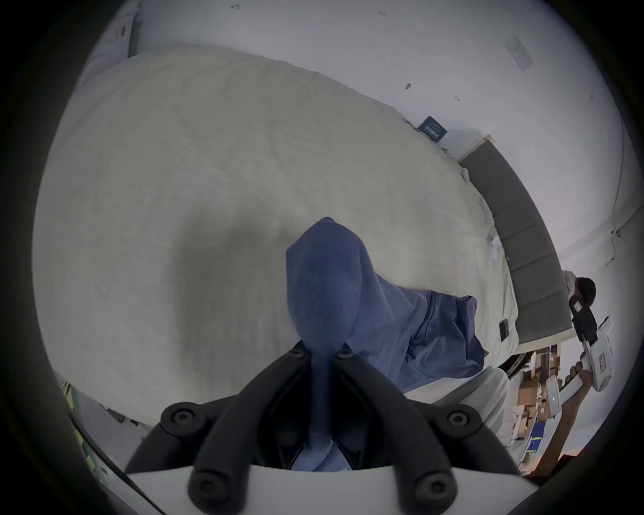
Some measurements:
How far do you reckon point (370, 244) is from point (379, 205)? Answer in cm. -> 9.2 cm.
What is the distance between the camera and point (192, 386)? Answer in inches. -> 4.8 in.
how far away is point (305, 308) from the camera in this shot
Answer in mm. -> 113 mm.
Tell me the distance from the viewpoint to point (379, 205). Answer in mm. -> 326 mm.
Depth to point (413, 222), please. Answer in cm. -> 36.2 cm.
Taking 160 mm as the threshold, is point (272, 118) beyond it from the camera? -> Yes.
